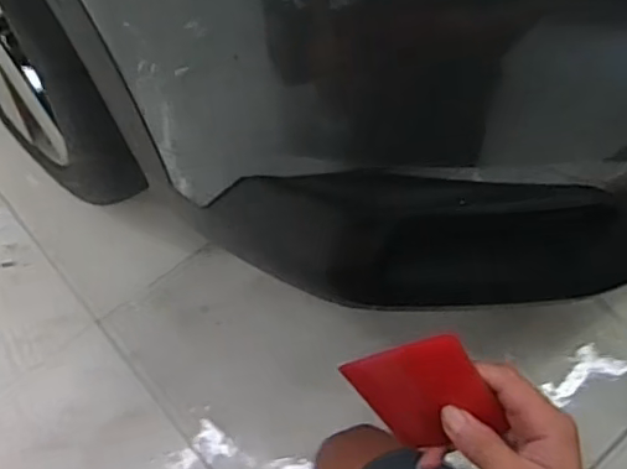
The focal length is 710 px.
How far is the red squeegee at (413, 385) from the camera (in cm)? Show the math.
Edge pixels: (340, 366), (507, 432)
Real size ~ 11.3 cm
Size in pixels = sqrt((507 - 340)**2 + (432 - 366)**2) = 180 px
Distance = focal length * real size / size in pixels = 710 * 11.3 / 180 = 44.6 cm
